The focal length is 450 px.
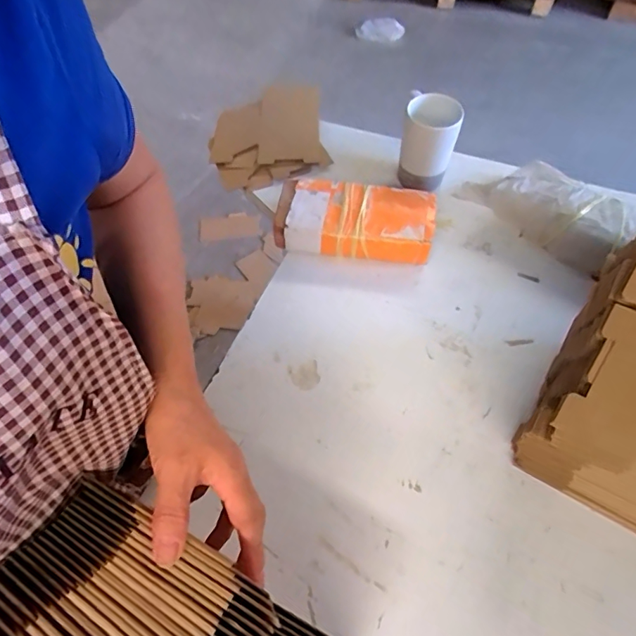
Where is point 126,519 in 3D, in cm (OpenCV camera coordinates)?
(-13.5, 14.2, 31.8)

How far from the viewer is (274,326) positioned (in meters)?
0.633

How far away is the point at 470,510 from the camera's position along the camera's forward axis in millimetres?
510

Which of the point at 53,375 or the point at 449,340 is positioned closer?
the point at 53,375

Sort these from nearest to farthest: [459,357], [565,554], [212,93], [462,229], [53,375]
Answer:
[53,375]
[565,554]
[459,357]
[462,229]
[212,93]

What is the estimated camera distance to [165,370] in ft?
1.149

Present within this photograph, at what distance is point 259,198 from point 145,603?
0.621m

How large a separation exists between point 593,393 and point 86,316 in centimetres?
38.2

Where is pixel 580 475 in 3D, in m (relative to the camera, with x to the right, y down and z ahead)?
(0.267, 0.161, 0.459)

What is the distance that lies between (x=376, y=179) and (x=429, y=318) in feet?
0.927

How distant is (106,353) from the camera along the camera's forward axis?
0.258 meters

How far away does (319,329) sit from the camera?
627 mm

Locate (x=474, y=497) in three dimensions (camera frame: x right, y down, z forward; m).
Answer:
(0.179, 0.206, 0.517)

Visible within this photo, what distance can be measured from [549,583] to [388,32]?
227.2cm

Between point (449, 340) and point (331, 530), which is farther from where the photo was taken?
point (449, 340)

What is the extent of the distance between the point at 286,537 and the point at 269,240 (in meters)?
1.335

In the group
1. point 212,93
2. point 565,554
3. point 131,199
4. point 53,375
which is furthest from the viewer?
point 212,93

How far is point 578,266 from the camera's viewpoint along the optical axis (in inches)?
26.89

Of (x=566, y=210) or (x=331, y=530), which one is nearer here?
(x=331, y=530)

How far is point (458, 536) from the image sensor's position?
49.5cm

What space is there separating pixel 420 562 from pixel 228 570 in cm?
26.4

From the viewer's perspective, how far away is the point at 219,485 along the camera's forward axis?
1.093ft

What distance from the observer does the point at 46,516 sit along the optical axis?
0.321 m
